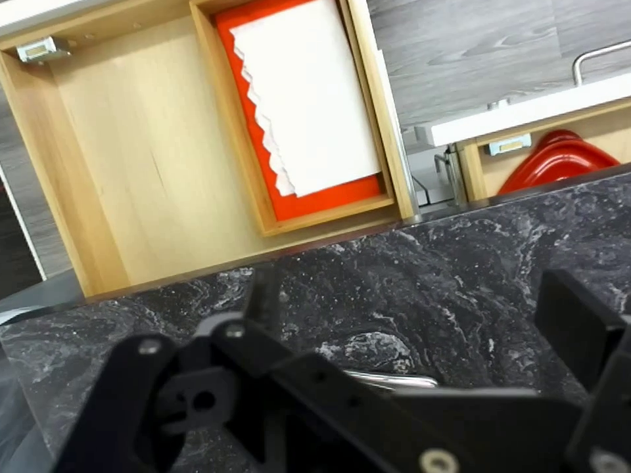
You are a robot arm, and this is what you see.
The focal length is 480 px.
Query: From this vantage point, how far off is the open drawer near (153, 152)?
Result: I'd estimate 0.589 meters.
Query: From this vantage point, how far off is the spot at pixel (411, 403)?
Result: I'd estimate 0.090 meters.
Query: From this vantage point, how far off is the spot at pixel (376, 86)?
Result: I'd estimate 0.484 meters.
